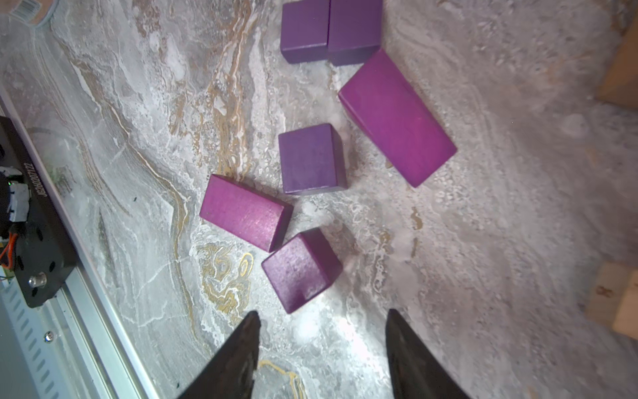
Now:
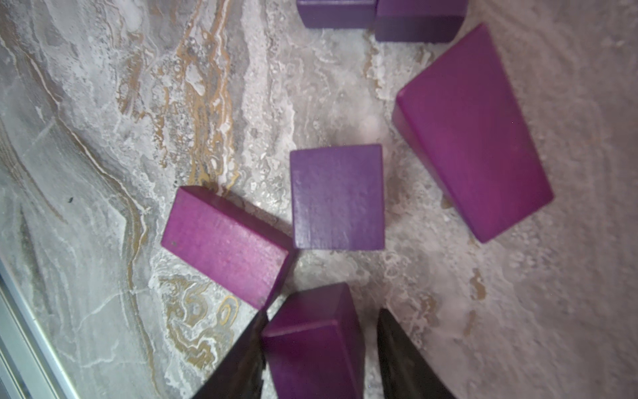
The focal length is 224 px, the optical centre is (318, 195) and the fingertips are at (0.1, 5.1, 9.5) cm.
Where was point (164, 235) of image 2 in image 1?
[201, 209]
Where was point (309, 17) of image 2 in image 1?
[289, 57]
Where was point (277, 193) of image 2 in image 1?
[277, 173]
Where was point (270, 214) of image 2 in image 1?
[273, 189]
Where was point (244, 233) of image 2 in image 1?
[254, 198]
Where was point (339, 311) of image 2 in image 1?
[314, 235]
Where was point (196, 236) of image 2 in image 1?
[223, 205]
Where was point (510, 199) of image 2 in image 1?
[425, 152]
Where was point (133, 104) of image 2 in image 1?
[179, 127]
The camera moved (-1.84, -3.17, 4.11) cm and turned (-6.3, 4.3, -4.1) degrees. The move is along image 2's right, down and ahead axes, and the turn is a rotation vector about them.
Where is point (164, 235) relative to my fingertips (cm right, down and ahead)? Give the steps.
Match in image 1: (201, 209)
Lens distortion: small
Corrected for the turn = (201, 209) rotated by (6.3, -4.3, 4.1) degrees = (179, 175)
Disparity in y = 175 - 235 = -60 px
Pixels from centre = 175 - 195 = -20 px
Depth = (focal length * move down - pixels from centre * move ahead) / disparity = (224 * (-3.17) - (-20) * 4.11) / (-60) = (-710.08 - (-82.2)) / (-60) = -627.88 / (-60) = 10.5 cm
Right of the camera ~ -7.2 cm
Down from the camera ~ 1.7 cm
Offset = (right, down, depth) - fingertips = (-7.2, 1.7, 10.5) - (0.1, 5.1, 9.5) = (-7.3, -3.4, 1.0) cm
If I closed now, would that point be between the fingertips? no
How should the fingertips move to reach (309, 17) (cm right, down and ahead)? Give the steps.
Match in image 1: (289, 57)
Lens distortion: small
Corrected for the turn = (289, 57) rotated by (6.3, -4.3, 4.1) degrees = (281, 16)
Disparity in x = 281 - 309 = -28 px
Pixels from centre = 281 - 318 = -37 px
Depth = (focal length * move right - pixels from centre * move ahead) / disparity = (224 * (-1.84) - (-37) * 4.11) / (-28) = (-412.16 - (-152.07)) / (-28) = -260.09 / (-28) = 9.3 cm
Right of the camera ~ -0.4 cm
Down from the camera ~ -6.9 cm
Offset = (right, down, depth) - fingertips = (-0.4, -6.9, 9.3) - (0.1, 5.1, 9.5) = (-0.5, -12.0, -0.2) cm
If I closed now, would that point be between the fingertips? no
